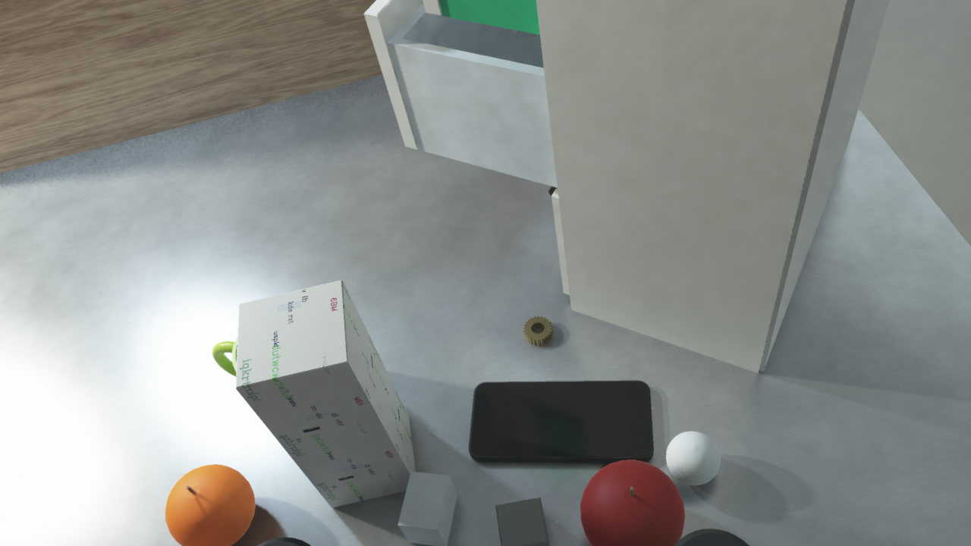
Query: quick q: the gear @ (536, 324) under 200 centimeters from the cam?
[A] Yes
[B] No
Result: [A] Yes
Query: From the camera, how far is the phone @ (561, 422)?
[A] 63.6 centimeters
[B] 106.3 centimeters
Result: [A] 63.6 centimeters
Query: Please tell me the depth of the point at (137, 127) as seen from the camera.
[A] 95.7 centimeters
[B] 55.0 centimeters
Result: [A] 95.7 centimeters
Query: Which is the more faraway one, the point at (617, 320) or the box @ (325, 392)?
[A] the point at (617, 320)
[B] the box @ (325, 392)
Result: [A] the point at (617, 320)
